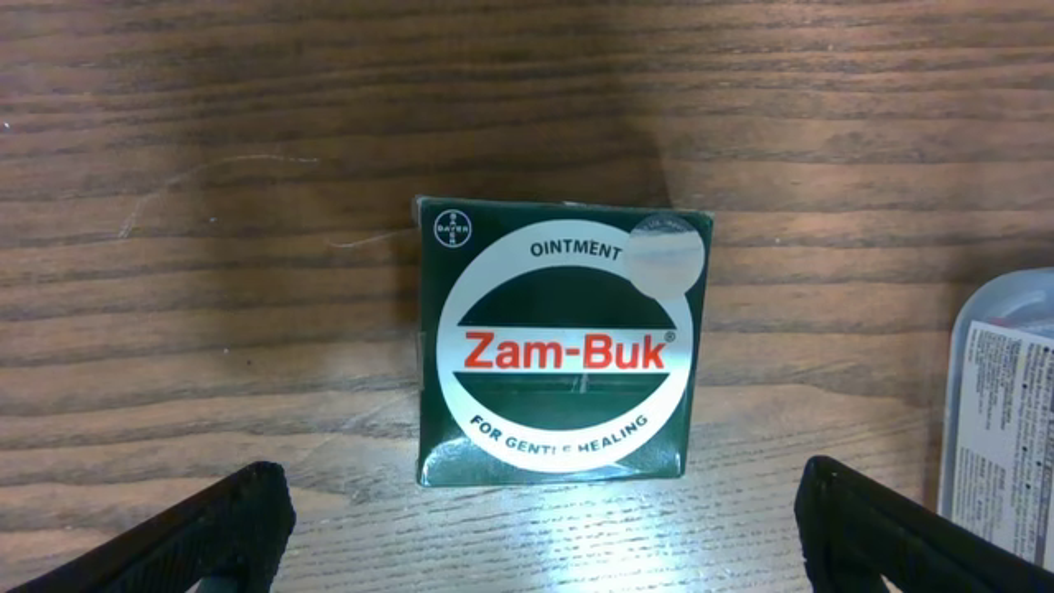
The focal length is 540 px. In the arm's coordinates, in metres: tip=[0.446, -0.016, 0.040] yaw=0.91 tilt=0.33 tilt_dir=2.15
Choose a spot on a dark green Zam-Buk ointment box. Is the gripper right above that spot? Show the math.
Dark green Zam-Buk ointment box: at (562, 343)
Spot straight below the gripper: (517, 440)
Gap right in the image ≈ 0.010 m
Gap up in the image ≈ 0.022 m
Image right, in the arm's axes = (cos(yaw), sin(yaw)) = (cos(0.91), sin(0.91)) = (0.614, 0.790)
Image up, in the arm's axes = (-sin(yaw), cos(yaw)) = (-0.790, 0.614)
Move = gap right × image right + gap up × image up = 0.010 × (0.614, 0.790) + 0.022 × (-0.790, 0.614) = (-0.011, 0.021) m
Target = tip + move = (0.446, -0.016) + (-0.011, 0.021) = (0.435, 0.005) m
Distance to move = √((-0.011)² + 0.021²) = 0.024 m
Lined up (within 0.02 m)? 0.024 ≥ 0.02, so no
